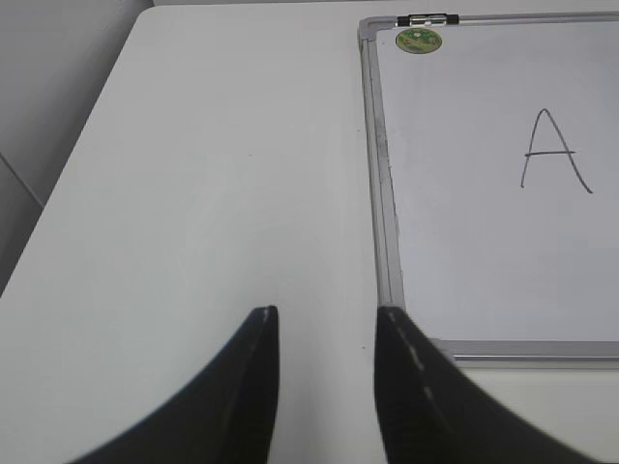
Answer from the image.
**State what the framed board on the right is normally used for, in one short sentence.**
It is normally used for writing or drawing on with dry-erase markers.

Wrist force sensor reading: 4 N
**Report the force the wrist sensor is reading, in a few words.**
4 N

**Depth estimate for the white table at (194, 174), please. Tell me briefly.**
The white table at (194, 174) appears at a camera distance of 0.476 meters.

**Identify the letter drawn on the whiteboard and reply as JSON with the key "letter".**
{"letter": "A"}

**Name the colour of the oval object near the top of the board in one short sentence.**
The oval object is green.

